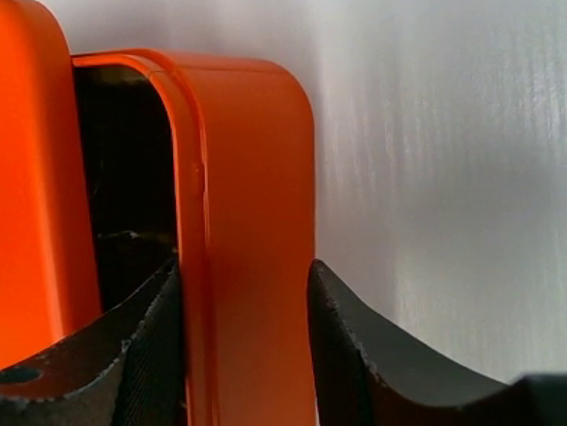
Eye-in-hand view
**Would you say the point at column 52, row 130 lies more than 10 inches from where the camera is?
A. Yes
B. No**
B

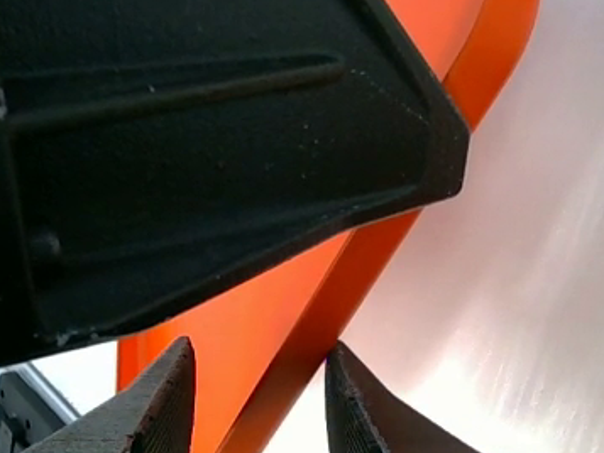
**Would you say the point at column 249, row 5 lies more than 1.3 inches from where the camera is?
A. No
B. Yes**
B

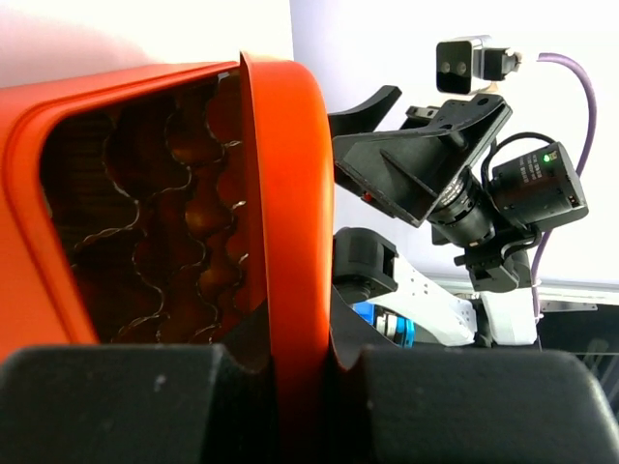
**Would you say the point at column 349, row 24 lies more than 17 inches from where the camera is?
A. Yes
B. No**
A

